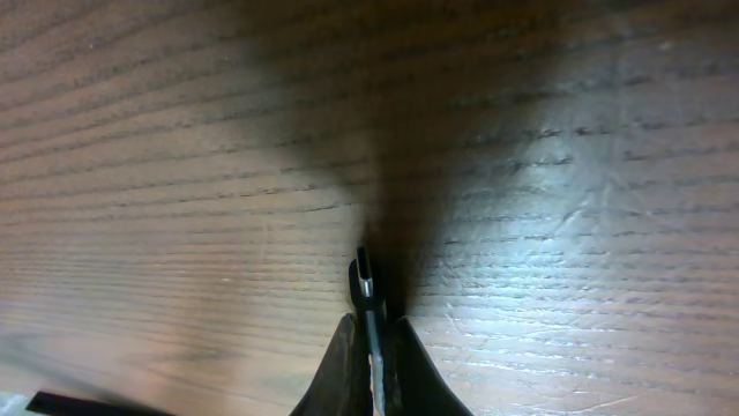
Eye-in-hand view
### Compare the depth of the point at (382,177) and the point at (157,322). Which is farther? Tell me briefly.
The point at (157,322), by depth.

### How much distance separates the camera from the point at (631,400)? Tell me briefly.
Roughly 9.8cm.

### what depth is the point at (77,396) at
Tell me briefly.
36.8cm.

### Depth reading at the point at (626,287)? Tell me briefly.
Roughly 6.4cm from the viewpoint.

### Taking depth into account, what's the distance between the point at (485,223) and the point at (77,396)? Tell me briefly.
roughly 47.2cm

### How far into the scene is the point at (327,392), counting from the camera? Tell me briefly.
Somewhere near 6.1cm.

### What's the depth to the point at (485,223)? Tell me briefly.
Approximately 6.0cm.

